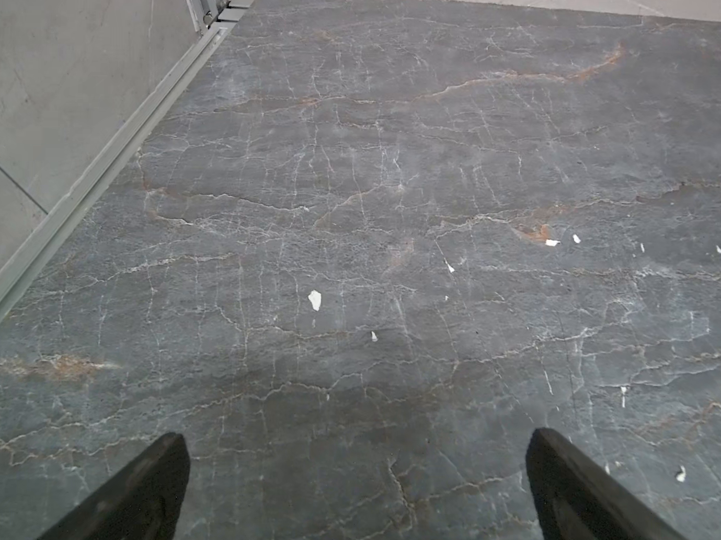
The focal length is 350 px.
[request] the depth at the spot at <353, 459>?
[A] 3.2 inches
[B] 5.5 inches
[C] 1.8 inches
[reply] B
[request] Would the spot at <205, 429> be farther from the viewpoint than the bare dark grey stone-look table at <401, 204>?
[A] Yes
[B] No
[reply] B
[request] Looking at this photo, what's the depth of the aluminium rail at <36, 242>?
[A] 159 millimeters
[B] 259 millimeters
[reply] B
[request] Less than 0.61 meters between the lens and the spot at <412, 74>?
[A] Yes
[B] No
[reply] A
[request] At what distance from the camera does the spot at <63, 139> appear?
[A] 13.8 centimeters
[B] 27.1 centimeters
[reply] B
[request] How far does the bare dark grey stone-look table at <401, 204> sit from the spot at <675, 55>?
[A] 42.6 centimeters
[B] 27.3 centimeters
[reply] B
